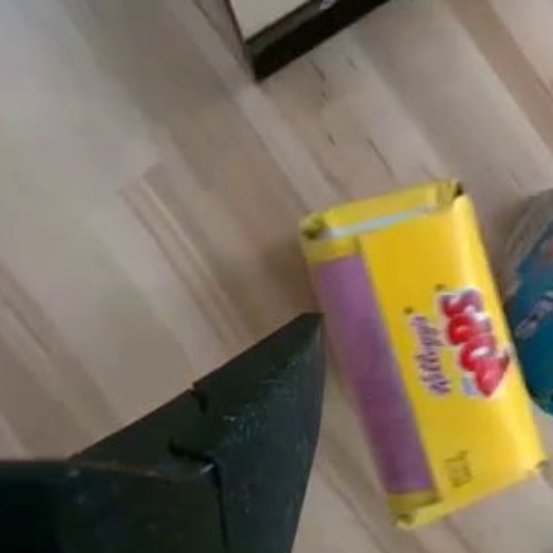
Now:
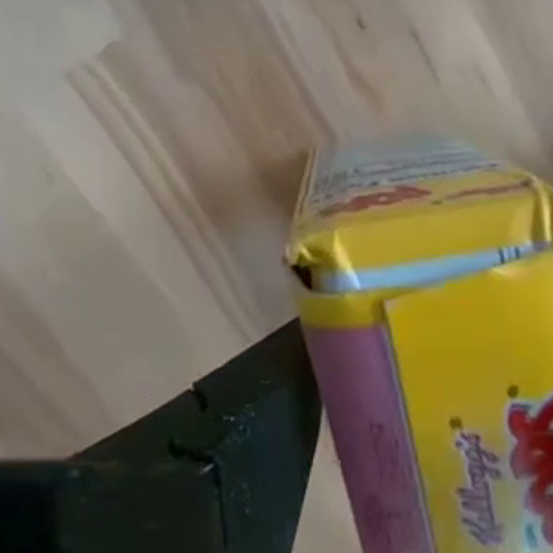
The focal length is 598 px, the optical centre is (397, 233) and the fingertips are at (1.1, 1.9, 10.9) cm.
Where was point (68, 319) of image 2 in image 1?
[114, 379]
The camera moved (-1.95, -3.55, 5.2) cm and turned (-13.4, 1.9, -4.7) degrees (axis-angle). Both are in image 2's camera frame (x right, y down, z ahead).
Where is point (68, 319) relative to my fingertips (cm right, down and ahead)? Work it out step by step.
In image 1: (114, 379)
Lens distortion: small
With the camera's turn undone = (114, 379) rotated by (13.4, -1.9, 4.7) degrees = (91, 214)
Parallax in y = 214 - 319 = -105 px
Pixels from centre = 214 - 233 = -19 px
Depth = (focal length · move down - pixels from centre · move ahead) / parallax = (598 · (-3.55) - (-19) · 5.2) / (-105) = (-2122.9 - (-98.8)) / (-105) = -2024.1 / (-105) = 19.3 cm
Right of the camera = (x - centre x) · depth / focal length = (68 - 397) · 19.3 / 598 = -10.6 cm
Down from the camera = (y - centre y) · depth / focal length = (319 - 233) · 19.3 / 598 = 2.8 cm
Offset = (right, down, depth) - fingertips = (-10.6, 2.8, 19.3) - (1.1, 1.9, 10.9) = (-11.7, 0.9, 8.4) cm
Is that point where the fingertips would close? no
